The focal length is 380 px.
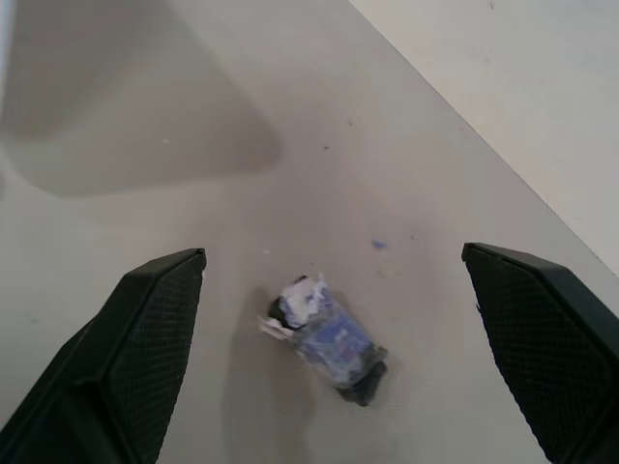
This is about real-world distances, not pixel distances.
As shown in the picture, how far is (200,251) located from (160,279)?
2.7 centimetres

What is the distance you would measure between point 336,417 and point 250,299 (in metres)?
0.048

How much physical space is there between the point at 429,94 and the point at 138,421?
0.675ft

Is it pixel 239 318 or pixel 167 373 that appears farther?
pixel 239 318

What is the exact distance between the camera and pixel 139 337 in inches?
2.50

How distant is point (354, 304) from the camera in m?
0.142

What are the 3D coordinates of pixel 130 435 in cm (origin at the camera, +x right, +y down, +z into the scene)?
(-2.8, 3.3, 6.1)

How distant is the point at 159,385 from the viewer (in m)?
0.070

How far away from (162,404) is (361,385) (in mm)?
69

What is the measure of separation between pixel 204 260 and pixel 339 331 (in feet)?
0.162

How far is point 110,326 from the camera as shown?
0.062 meters

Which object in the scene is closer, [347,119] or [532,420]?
[532,420]

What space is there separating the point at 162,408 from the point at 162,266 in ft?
0.091

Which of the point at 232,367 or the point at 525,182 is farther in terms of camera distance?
the point at 525,182

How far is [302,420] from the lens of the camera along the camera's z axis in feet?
0.399

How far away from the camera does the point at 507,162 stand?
7.90 inches

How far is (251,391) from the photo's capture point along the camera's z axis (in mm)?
121

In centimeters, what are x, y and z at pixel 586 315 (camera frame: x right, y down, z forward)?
(4.7, 1.4, 6.3)

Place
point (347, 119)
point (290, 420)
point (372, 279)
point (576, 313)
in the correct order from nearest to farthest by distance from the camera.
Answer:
point (576, 313) < point (290, 420) < point (372, 279) < point (347, 119)

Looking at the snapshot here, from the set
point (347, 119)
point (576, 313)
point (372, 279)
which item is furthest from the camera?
point (347, 119)

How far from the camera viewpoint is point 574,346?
6.3 centimetres

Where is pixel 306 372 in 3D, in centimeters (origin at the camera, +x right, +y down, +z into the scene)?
(0.0, 4.8, 12.9)

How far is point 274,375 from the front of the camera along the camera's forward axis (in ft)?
0.412
